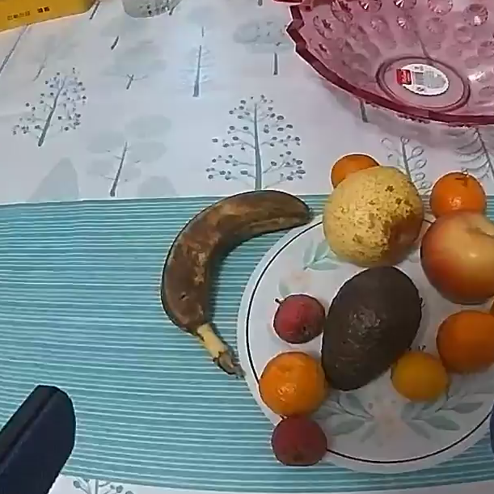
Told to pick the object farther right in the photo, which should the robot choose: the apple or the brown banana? The apple
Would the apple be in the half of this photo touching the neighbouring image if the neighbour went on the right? Yes
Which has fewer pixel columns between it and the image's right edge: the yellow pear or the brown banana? The yellow pear
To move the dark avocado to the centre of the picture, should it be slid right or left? Left
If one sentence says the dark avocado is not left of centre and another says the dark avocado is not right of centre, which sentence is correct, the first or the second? The first
